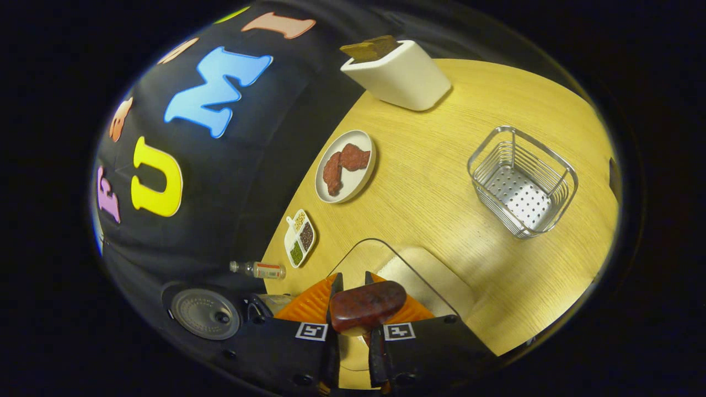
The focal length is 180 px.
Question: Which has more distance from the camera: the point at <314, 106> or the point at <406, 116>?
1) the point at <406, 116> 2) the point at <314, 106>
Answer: 2

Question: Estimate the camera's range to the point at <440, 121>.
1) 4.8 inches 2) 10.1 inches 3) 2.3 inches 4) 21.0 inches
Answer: 2

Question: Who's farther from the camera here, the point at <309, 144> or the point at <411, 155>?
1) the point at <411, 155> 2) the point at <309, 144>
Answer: 2

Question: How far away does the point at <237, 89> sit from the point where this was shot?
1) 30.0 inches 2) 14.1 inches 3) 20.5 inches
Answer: 2

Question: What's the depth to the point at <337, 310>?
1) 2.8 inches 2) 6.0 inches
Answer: 1

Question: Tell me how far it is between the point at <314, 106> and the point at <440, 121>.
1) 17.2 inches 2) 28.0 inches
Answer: 1

